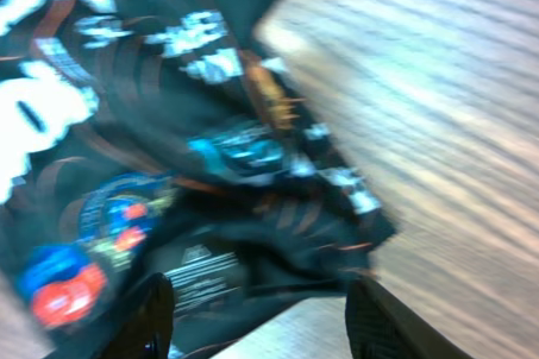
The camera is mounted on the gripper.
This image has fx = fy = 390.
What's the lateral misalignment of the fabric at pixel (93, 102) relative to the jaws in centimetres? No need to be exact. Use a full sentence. The arm's lateral step to align the jaws with the fabric at pixel (93, 102) is 8 centimeters to the left.
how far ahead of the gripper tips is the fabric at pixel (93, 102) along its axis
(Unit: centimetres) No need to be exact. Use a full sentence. Counting only the direction the gripper points, the fabric at pixel (93, 102) is ahead of the jaw tips by 11 centimeters.
